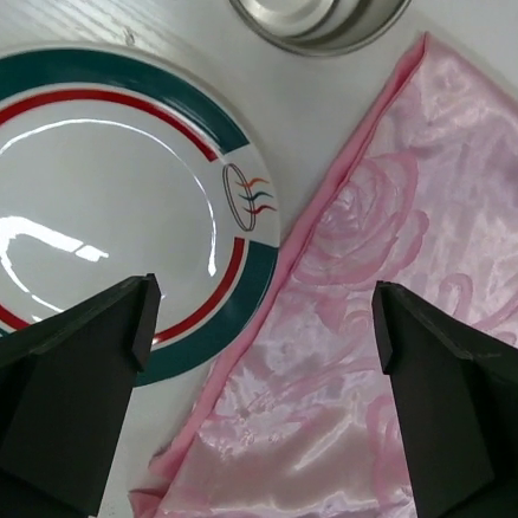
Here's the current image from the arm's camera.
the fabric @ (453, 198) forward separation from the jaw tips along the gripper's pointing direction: 5.0 inches
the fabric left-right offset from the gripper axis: right 4.5 inches
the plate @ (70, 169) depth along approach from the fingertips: 4.0 inches
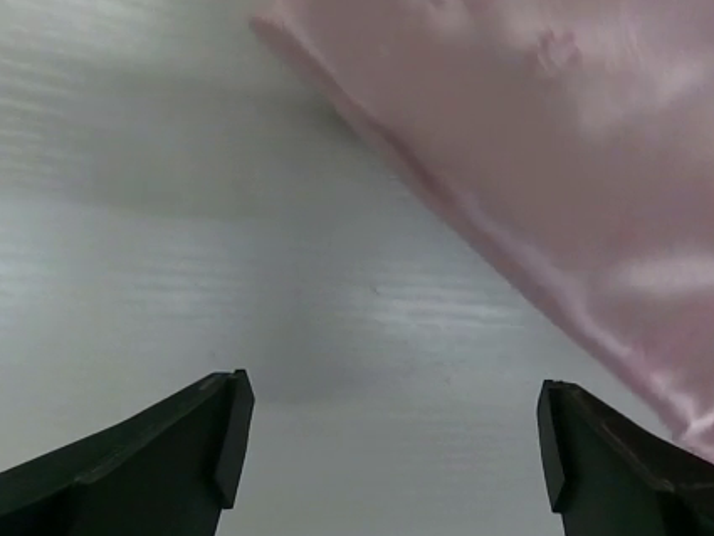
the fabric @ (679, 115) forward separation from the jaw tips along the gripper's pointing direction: 3.4 inches
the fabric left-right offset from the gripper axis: right 3.2 inches
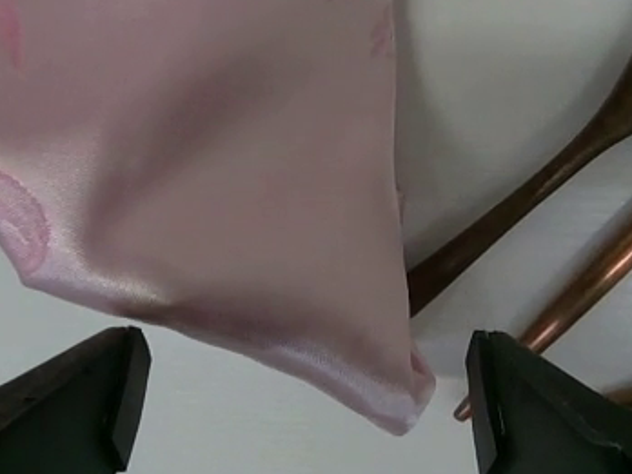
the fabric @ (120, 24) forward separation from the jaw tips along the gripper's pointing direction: 1.6 inches
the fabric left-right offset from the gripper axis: left 1.4 inches
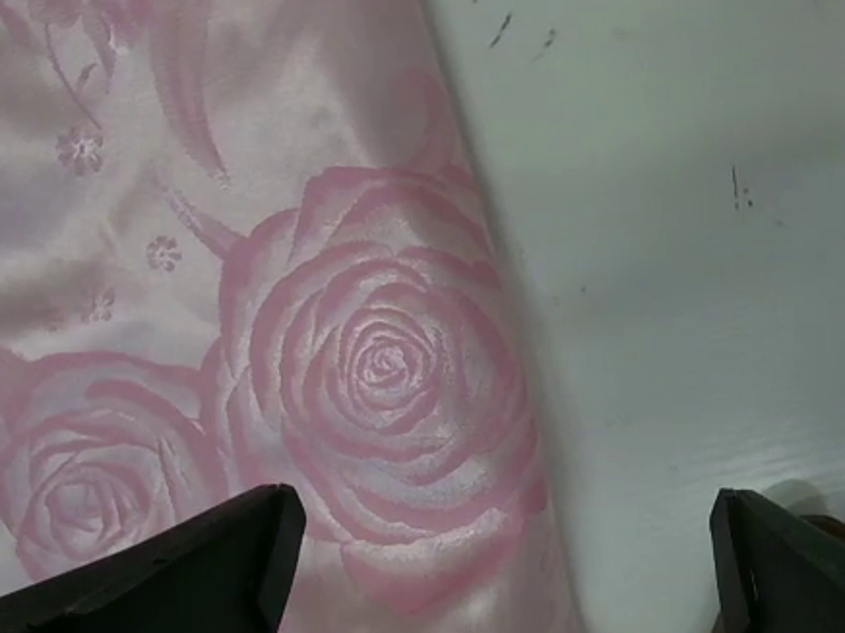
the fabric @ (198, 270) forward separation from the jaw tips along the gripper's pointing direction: 3.9 inches
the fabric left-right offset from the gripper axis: left 3.8 inches
